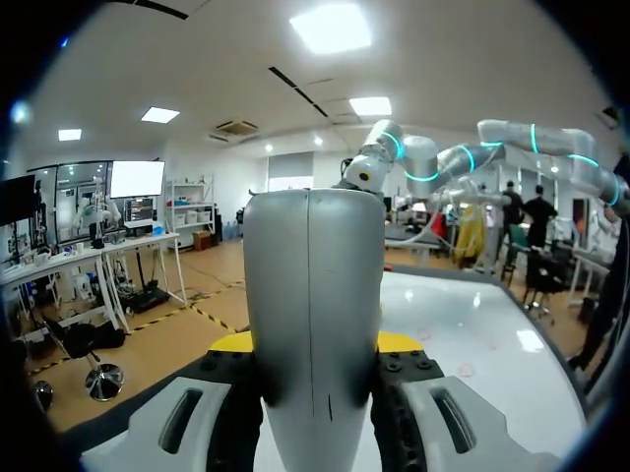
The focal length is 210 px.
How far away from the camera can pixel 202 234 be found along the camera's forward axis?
13.194 ft

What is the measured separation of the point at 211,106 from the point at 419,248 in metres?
3.488

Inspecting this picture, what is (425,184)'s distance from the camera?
1.700 feet

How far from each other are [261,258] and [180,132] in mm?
4862

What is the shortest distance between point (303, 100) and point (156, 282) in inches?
131.61

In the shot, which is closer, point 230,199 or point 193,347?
point 193,347

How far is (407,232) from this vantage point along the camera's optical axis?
1883 mm

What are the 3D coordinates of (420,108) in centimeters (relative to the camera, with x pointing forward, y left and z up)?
(251.2, -160.0, 214.6)

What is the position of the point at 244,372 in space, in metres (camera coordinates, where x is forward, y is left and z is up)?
(0.062, 0.027, -0.047)

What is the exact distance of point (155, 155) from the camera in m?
3.498

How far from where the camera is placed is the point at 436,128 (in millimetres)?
3067

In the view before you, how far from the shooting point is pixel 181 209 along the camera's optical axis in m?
3.874

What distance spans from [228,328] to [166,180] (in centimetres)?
392.5

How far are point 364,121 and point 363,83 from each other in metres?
1.359

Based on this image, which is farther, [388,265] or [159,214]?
[159,214]

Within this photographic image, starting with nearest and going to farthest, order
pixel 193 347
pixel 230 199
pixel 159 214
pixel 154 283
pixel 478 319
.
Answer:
pixel 478 319 → pixel 193 347 → pixel 154 283 → pixel 159 214 → pixel 230 199

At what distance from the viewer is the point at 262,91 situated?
7.504 ft

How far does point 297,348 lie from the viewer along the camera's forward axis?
65 mm

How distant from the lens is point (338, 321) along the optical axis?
6.5cm

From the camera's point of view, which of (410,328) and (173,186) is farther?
(173,186)

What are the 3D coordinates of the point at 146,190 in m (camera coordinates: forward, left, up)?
(1.477, 1.715, 0.528)

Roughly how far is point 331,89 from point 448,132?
241.4 cm

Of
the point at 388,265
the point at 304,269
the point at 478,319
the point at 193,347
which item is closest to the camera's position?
the point at 304,269
